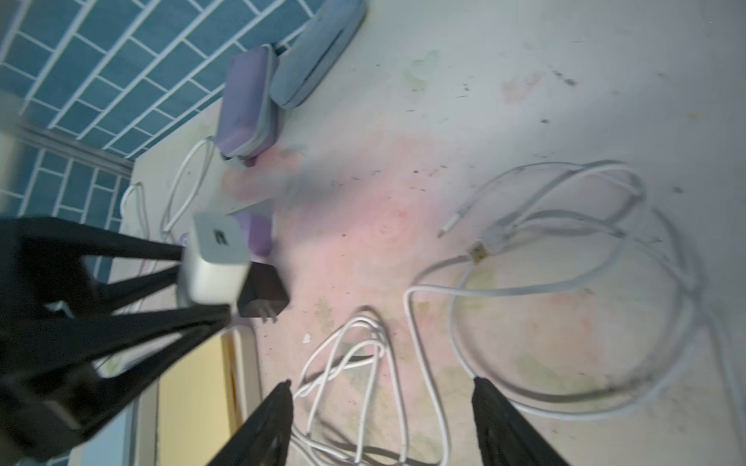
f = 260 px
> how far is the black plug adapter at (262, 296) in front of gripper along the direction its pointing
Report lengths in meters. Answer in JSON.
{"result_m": 0.150}
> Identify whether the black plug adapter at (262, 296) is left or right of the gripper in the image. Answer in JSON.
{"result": "left"}
